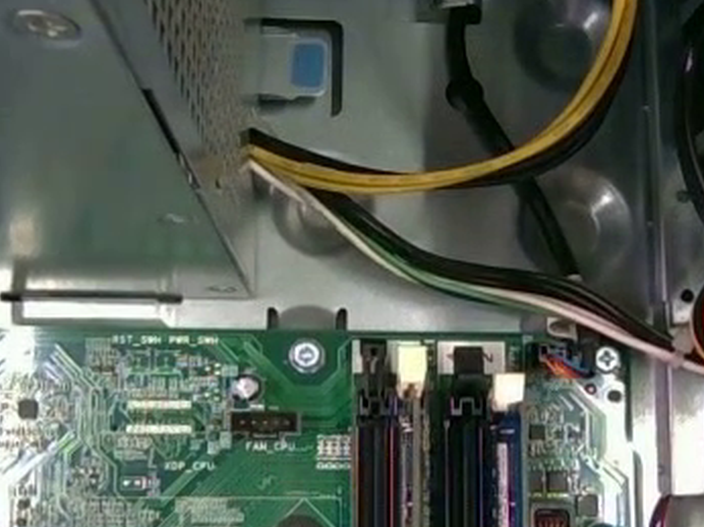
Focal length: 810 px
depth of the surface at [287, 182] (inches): 7.4
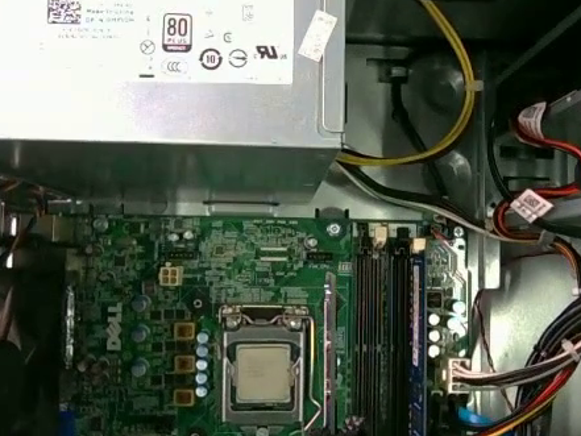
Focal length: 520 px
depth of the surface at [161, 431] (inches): 11.3
